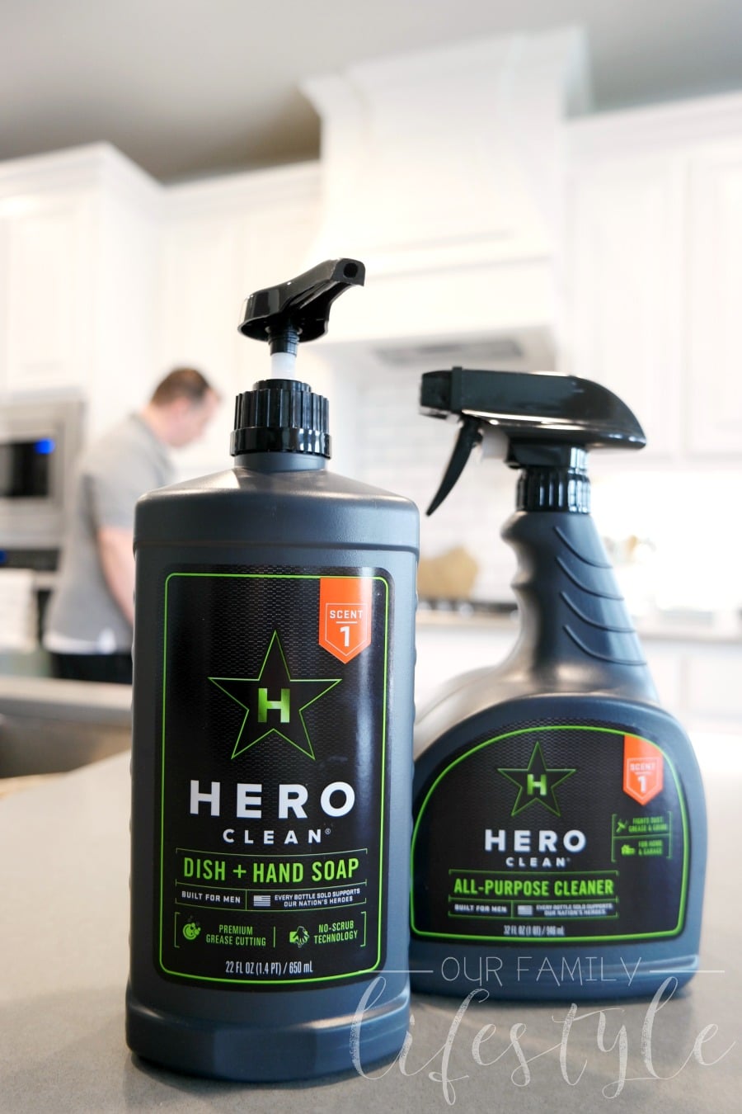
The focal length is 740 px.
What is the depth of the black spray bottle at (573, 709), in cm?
33.5
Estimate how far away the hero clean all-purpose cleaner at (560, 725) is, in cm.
33.5
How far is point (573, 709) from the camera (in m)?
0.301
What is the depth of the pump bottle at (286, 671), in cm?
26.7
